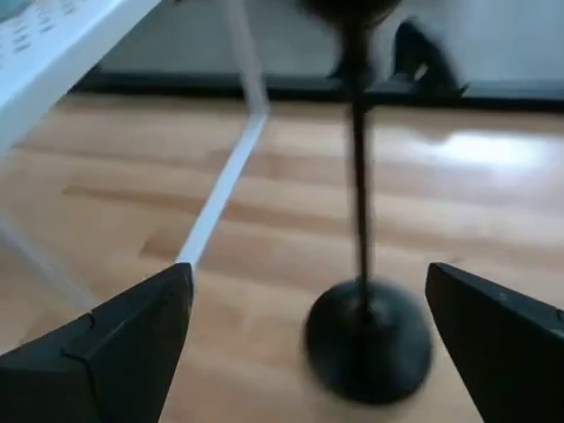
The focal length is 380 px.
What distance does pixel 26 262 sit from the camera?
14.9 centimetres

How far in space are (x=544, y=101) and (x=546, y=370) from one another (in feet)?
0.953

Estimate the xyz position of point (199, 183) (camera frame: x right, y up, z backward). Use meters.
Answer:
(-0.070, 0.023, -0.321)

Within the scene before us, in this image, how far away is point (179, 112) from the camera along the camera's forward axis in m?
0.394

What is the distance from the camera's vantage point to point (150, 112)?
0.405 meters

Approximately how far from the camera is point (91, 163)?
1.206ft

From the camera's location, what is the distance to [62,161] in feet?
1.242

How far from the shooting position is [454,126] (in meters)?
0.304

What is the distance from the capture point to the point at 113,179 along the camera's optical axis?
34.7cm

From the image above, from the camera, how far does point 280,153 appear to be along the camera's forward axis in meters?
0.325

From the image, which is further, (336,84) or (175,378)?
(336,84)

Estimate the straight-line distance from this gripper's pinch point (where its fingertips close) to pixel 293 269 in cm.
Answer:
14.9

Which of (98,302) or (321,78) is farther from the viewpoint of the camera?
(321,78)

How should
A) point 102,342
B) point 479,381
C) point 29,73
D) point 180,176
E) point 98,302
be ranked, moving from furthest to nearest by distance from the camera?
point 180,176 > point 98,302 > point 29,73 > point 479,381 > point 102,342

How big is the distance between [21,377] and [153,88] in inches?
16.45

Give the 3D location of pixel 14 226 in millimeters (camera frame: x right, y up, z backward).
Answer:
(-234, -13, -329)

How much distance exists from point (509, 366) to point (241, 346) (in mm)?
179

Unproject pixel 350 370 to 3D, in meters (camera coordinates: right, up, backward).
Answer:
(0.037, -0.086, -0.205)

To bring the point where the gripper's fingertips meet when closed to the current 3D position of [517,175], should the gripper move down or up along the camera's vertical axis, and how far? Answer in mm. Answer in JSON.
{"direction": "up", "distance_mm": 44}

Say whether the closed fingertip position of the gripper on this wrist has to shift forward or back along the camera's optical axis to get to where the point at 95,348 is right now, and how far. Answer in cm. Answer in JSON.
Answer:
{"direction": "back", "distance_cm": 4.9}

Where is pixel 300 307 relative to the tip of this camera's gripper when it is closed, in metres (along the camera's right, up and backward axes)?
(0.001, -0.041, -0.130)

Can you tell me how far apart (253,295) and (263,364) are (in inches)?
1.78

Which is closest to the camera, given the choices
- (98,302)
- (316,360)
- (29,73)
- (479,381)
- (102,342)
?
(102,342)

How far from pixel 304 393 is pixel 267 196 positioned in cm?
14.5

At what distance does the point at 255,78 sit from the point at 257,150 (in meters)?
0.061

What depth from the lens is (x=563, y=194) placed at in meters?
0.248

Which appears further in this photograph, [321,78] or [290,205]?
[321,78]
